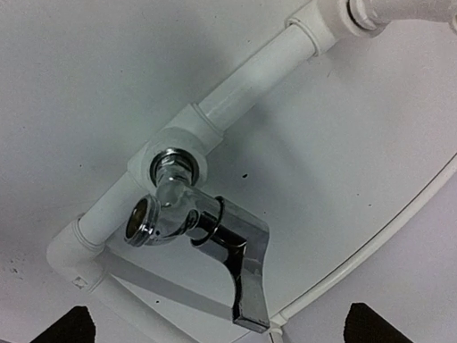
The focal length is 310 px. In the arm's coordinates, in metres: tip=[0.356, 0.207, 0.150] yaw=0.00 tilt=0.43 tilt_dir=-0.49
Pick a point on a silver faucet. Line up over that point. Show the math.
Silver faucet: at (221, 229)
Spot straight below the gripper: (165, 184)
Error right in the image: about 0.016 m
Error up in the image: about -0.005 m
Image right, in the arm's axes = (cos(yaw), sin(yaw)) = (cos(0.00), sin(0.00)) = (1.000, 0.000)
Image up, in the arm's axes = (-sin(yaw), cos(yaw)) = (0.000, 1.000)
Move = error right * image right + error up * image up = 0.016 * (1.000, 0.000) + (-0.005) * (0.000, 1.000) = (0.016, -0.005) m
Goal = tip + move = (0.356, 0.207) + (0.016, -0.005) = (0.372, 0.202) m
Length of the move = sqrt(0.016^2 + (-0.005)^2) = 0.017 m
Lined up already (within 0.02 m)? 0.017 < 0.02, so yes
